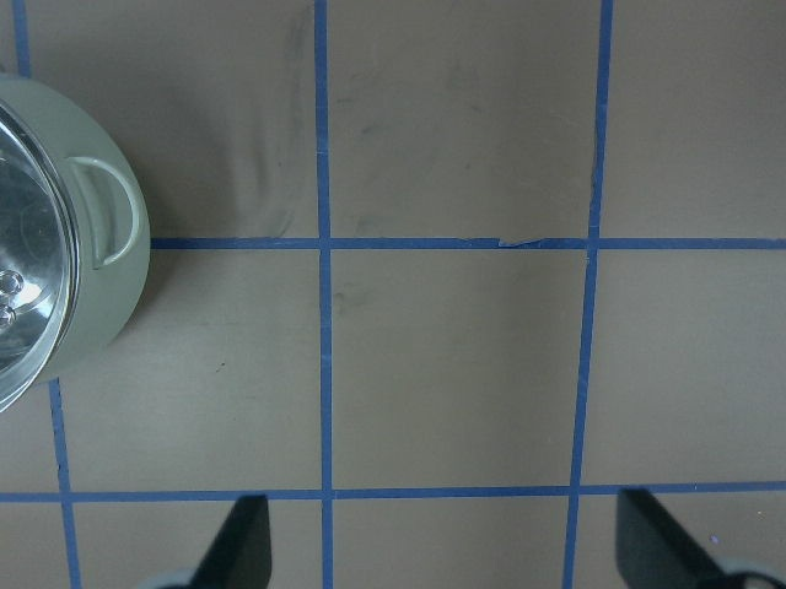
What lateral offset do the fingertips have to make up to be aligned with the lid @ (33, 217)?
Looks like 29.4 centimetres left.
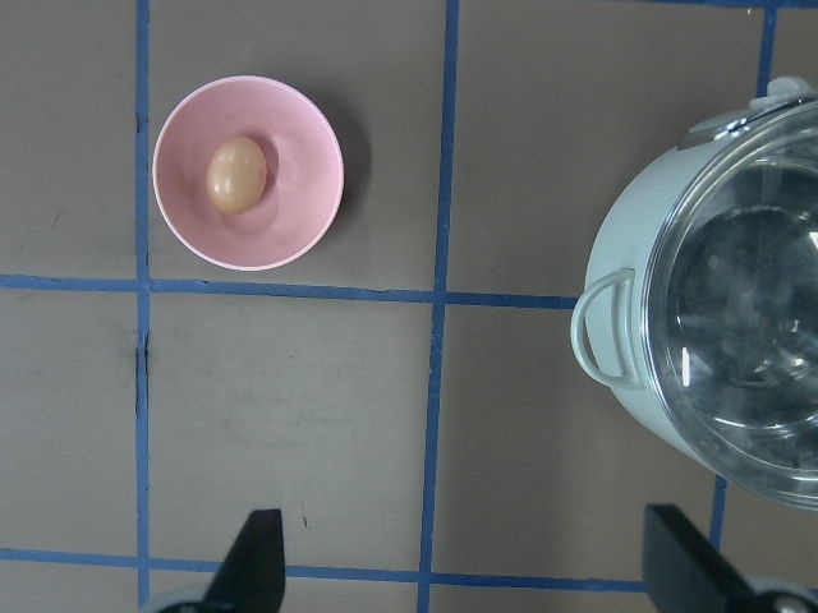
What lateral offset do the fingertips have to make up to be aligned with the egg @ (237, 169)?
Looks like 14.2 centimetres left.
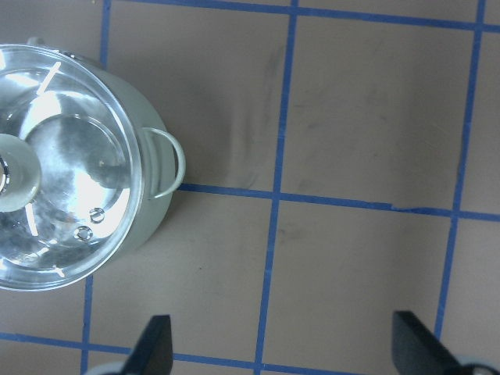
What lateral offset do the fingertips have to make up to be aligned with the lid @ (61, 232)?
Looks like 24.1 centimetres left.
